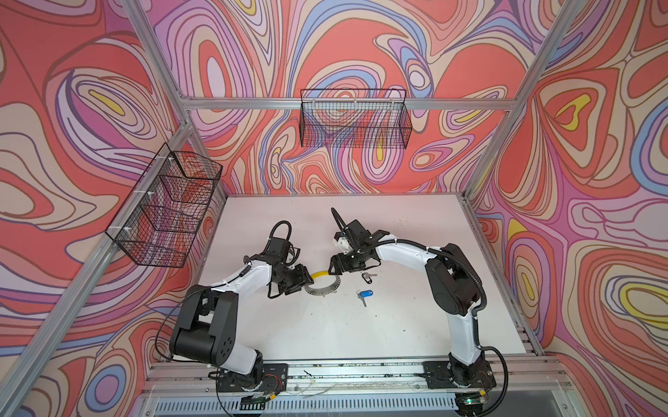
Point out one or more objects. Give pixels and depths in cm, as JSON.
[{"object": "key with blue tag", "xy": [368, 293], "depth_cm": 91.9}]
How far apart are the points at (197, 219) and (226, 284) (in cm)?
30.9
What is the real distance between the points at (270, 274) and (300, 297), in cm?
30.0
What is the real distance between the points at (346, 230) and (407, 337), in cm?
39.8
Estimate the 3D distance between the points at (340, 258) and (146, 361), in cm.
64.8
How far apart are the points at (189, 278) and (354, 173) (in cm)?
82.1
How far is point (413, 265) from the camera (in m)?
0.612
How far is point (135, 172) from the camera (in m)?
0.725
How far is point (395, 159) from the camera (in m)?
1.150
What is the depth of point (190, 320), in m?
0.451
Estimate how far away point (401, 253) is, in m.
0.632
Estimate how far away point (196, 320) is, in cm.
47.7
